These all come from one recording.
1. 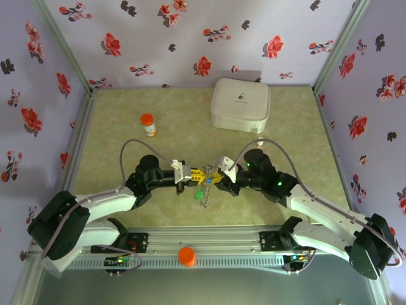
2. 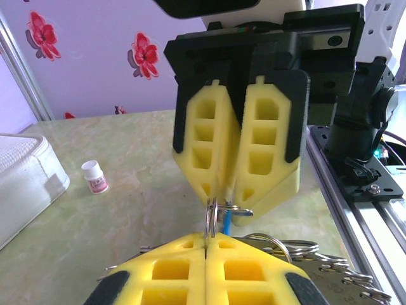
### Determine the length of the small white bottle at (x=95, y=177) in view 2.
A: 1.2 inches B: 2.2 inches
B

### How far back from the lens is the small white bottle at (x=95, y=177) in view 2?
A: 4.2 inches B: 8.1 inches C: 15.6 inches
C

